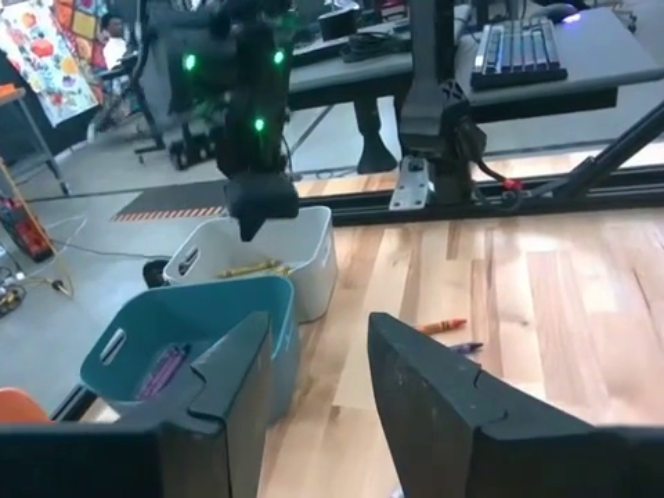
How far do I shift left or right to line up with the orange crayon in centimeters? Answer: right 15.4 cm
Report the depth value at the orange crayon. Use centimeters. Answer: 45.0 cm
